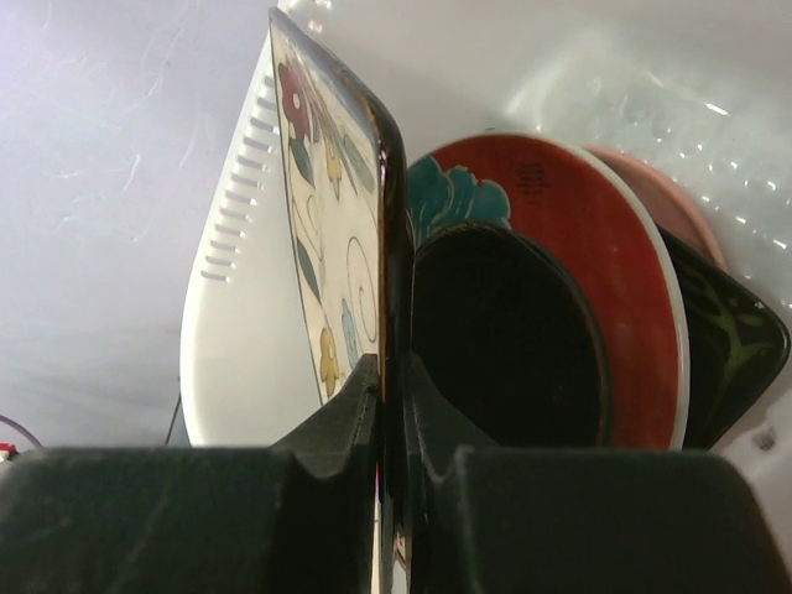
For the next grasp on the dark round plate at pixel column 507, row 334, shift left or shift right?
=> Right
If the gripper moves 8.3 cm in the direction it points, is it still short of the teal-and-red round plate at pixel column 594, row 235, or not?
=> No
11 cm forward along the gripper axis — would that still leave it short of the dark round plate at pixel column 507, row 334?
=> No
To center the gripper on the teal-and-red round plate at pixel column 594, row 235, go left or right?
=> Right
